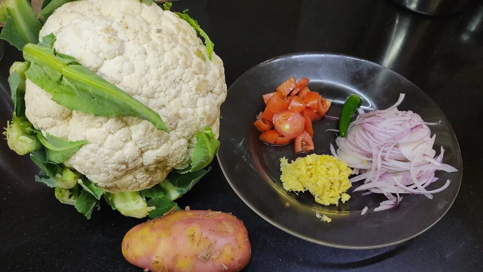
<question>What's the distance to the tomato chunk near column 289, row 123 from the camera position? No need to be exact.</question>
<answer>45 centimetres</answer>
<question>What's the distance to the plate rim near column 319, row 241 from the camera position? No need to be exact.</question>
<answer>37 centimetres</answer>
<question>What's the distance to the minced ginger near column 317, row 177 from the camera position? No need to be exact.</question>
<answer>41 centimetres</answer>
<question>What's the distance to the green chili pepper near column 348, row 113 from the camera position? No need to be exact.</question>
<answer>47 centimetres</answer>
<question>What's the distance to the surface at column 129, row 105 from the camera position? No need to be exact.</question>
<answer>30 centimetres</answer>
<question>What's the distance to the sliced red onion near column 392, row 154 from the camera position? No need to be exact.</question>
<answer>44 centimetres</answer>
